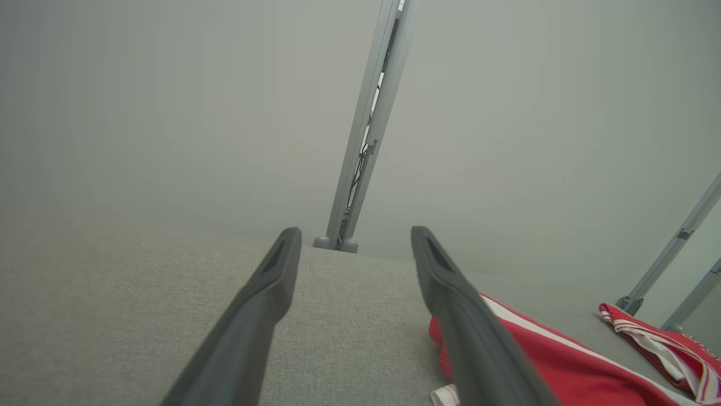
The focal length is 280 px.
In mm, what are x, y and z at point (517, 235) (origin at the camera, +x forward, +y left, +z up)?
(771, -438, -56)

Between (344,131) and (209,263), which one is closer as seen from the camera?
(209,263)

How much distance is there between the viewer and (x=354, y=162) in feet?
2.088

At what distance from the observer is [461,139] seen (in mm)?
642

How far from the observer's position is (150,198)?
61.3 cm

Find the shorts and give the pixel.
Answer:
(540,361)

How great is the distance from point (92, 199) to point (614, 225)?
4.498 ft

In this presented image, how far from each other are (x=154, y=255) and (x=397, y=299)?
0.931ft

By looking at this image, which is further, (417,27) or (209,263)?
(417,27)

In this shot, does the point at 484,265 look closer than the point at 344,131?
No

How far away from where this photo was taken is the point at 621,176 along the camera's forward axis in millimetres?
719

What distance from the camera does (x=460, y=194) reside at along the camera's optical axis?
0.702m

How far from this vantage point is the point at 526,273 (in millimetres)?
833

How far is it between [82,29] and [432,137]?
0.713 meters

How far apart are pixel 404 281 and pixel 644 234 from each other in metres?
0.920

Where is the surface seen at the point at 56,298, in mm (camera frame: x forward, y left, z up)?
(216, 256, -69)

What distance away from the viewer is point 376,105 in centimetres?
59.3

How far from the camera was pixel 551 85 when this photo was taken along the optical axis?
60.7 cm
